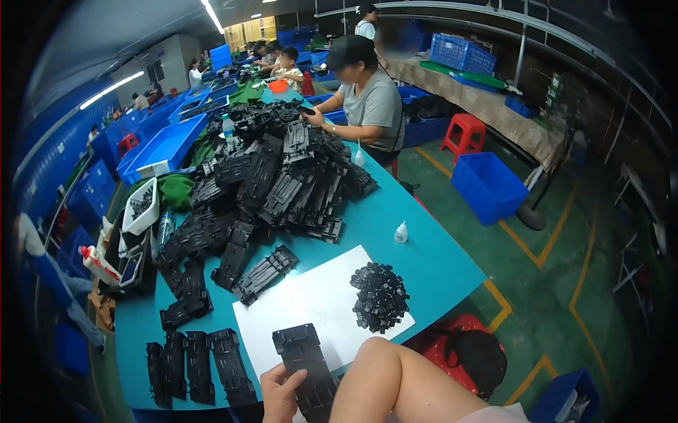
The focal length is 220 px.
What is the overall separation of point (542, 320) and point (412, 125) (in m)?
2.156

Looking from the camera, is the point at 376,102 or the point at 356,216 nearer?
the point at 356,216

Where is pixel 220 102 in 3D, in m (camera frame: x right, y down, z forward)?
(-0.984, -0.814, 1.330)

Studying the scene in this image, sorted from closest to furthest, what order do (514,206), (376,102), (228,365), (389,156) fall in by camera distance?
(228,365) → (376,102) → (389,156) → (514,206)

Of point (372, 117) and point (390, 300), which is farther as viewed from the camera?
point (372, 117)

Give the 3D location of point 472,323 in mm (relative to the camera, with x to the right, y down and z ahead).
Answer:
(457, 428, 623)

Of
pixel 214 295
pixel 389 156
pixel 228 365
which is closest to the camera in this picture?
pixel 228 365

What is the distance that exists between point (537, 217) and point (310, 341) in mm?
2207

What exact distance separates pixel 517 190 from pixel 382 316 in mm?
1781

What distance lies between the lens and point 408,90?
2870 mm

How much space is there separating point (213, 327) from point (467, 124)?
225.5 centimetres

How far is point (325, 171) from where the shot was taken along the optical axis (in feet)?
1.931

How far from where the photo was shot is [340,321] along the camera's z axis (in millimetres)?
437

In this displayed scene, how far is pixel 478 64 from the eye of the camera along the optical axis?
2.024 metres

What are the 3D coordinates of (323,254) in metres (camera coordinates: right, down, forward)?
(-0.066, 0.125, 0.570)

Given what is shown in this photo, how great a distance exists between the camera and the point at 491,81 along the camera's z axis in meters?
1.663

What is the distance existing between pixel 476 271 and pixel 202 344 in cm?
72.7

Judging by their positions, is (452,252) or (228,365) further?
(452,252)

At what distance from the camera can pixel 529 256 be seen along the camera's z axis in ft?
4.232

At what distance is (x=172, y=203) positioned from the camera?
2.082 feet

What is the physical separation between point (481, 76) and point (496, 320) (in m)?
2.314

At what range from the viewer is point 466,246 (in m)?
1.394

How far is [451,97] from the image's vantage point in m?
2.119
